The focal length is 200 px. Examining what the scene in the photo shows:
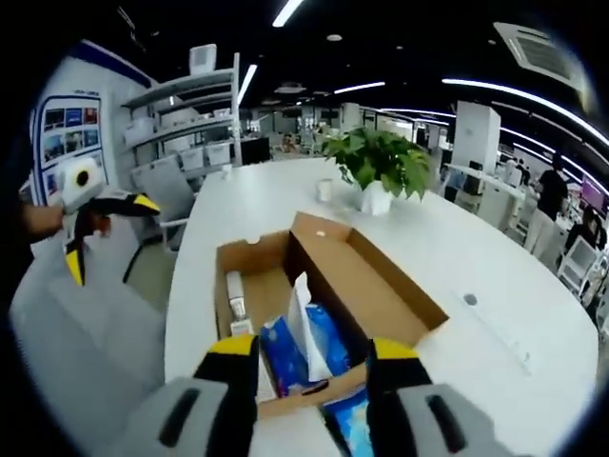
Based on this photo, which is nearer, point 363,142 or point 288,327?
point 288,327

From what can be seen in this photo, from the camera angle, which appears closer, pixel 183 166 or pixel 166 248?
pixel 166 248

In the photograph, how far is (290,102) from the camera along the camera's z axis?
5.342m

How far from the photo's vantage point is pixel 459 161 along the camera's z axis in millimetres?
3914

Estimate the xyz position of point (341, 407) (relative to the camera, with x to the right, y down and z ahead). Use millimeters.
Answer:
(31, 186, 171)

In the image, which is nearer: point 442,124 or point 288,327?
point 288,327

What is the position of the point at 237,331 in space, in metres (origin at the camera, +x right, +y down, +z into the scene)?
(-0.099, 0.113, 0.230)

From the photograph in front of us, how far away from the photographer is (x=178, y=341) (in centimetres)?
26.0

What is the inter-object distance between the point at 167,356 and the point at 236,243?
250 mm

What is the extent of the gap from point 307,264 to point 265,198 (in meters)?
0.562

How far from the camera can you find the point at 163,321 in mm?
293

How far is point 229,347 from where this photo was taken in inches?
3.47

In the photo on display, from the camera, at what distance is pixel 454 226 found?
0.635 meters

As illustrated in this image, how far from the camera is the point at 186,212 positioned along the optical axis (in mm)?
1222

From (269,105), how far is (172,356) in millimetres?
7043

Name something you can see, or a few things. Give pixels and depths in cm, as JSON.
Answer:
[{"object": "shoe box", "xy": [324, 286], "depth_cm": 28.9}, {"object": "blue tissue pack", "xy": [295, 347], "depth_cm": 20.7}]

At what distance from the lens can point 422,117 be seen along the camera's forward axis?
4719 mm

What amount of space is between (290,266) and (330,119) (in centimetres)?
683.7
